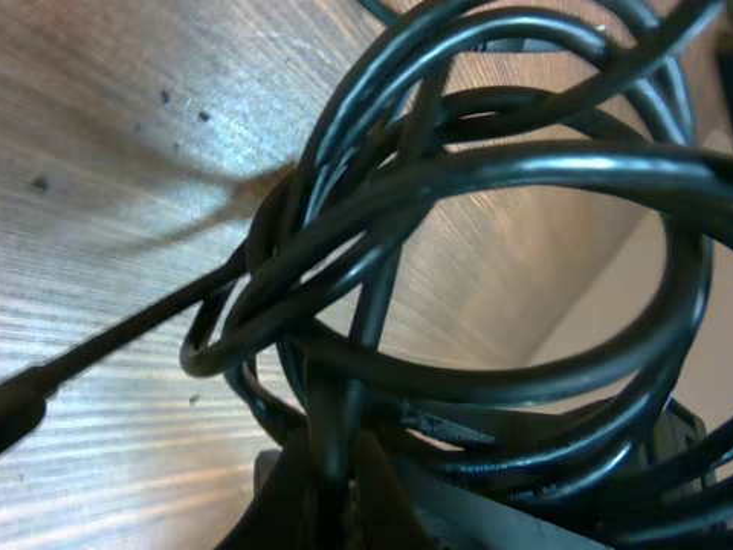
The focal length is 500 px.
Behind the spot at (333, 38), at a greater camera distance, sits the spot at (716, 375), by 57 centimeters.
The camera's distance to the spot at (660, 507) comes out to 12 centimeters.
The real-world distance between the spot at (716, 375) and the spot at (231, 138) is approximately 82 centimeters.
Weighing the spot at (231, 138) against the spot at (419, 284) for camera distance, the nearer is the spot at (231, 138).
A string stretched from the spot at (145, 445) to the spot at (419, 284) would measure 20 centimeters.
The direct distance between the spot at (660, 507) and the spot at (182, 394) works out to 19 centimeters.
